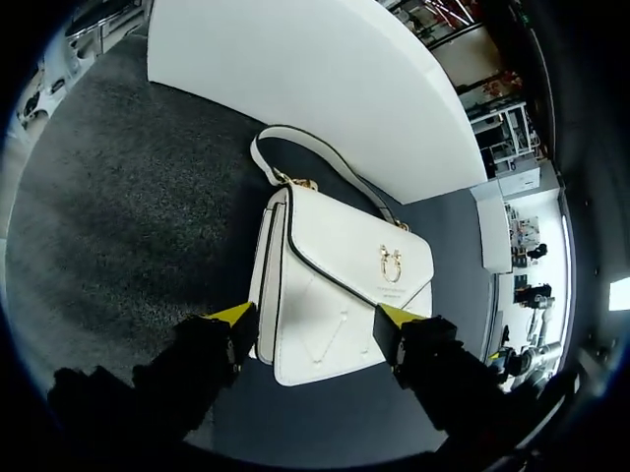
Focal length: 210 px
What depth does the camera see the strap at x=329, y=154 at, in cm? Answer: 22.1 centimeters
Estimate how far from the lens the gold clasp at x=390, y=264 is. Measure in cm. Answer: 17.0 centimeters
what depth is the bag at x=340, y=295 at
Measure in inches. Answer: 5.4 inches
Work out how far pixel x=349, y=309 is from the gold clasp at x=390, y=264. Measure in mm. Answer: 58 millimeters
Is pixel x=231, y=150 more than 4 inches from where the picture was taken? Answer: yes
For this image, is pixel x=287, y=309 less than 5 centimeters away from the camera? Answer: no
